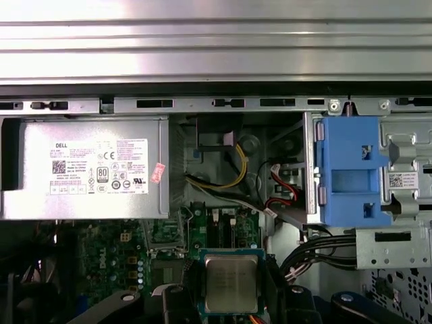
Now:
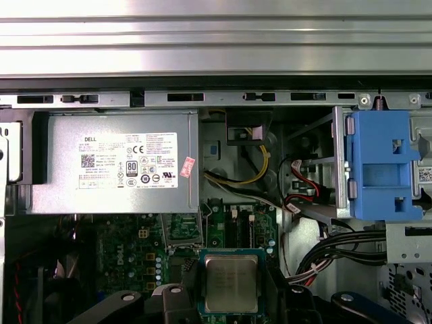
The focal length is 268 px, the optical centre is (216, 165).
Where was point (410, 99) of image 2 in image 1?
[379, 105]
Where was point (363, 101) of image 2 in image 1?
[333, 107]
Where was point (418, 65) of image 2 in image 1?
[385, 72]
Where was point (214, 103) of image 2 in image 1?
[184, 109]
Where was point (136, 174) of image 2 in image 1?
[106, 180]
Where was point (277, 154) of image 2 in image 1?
[260, 157]
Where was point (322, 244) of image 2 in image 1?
[301, 248]
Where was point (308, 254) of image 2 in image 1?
[287, 258]
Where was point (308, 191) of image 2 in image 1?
[291, 194]
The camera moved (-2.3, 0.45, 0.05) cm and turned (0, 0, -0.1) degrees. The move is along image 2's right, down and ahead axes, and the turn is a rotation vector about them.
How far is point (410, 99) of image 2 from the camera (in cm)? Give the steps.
In image 1: (379, 105)
Lens distortion: small
Corrected for the turn = (379, 105) rotated by (0, 0, 0.1) degrees = (379, 105)
Disparity in x = 379 - 410 = -31 px
Pixels from centre = 379 - 216 = 163 px
Depth = (focal length * move right - pixels from centre * move ahead) / disparity = (268 * (-2.3) - 163 * 0.05) / (-31) = (-616.4 - 8.15) / (-31) = -624.55 / (-31) = 20.1 cm
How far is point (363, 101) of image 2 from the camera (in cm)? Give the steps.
In image 1: (333, 107)
Lens distortion: small
Corrected for the turn = (333, 107) rotated by (0, 0, 0.1) degrees = (333, 107)
Disparity in x = 333 - 363 = -30 px
Pixels from centre = 333 - 216 = 117 px
Depth = (focal length * move right - pixels from centre * move ahead) / disparity = (268 * (-2.3) - 117 * 0.05) / (-30) = (-616.4 - 5.85) / (-30) = -622.25 / (-30) = 20.7 cm
